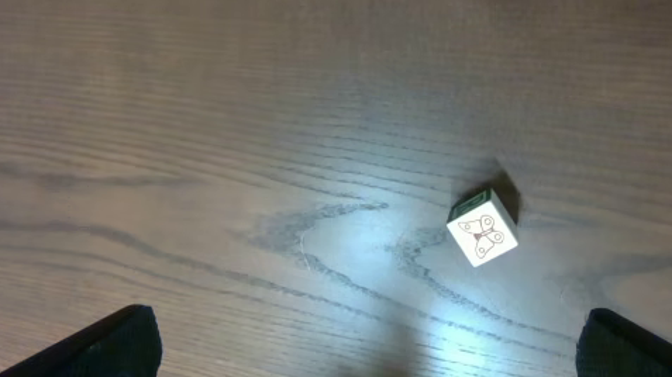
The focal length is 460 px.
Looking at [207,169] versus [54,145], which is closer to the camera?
[207,169]

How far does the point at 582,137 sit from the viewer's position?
25.5 cm

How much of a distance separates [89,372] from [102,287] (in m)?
0.363

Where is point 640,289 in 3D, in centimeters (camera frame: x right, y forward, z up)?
(18.3, 26.5, -6.1)

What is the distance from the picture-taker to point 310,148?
1.015 ft

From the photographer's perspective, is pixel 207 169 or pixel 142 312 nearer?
pixel 142 312

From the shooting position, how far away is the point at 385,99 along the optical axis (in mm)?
285

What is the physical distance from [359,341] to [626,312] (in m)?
0.176

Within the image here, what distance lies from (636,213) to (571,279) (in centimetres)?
5.5

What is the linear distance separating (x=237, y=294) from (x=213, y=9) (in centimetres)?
20.8

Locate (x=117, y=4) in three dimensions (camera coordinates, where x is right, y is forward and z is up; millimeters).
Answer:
(-155, 329, 131)

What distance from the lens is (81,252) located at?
398 mm

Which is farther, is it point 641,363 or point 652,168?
point 652,168

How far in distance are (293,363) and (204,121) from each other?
0.637 ft

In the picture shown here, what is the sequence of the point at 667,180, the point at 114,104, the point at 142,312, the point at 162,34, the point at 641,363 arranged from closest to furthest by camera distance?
the point at 641,363 → the point at 142,312 → the point at 667,180 → the point at 162,34 → the point at 114,104

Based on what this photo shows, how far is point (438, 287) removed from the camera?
1.003 ft

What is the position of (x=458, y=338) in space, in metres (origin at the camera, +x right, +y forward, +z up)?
(0.084, 0.310, -0.102)

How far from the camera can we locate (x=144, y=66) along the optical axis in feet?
1.095

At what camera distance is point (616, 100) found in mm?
244

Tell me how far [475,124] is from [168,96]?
0.707ft

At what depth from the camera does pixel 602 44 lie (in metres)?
0.240

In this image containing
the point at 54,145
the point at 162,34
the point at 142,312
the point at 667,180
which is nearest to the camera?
the point at 142,312

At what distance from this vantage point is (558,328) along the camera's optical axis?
0.287 m
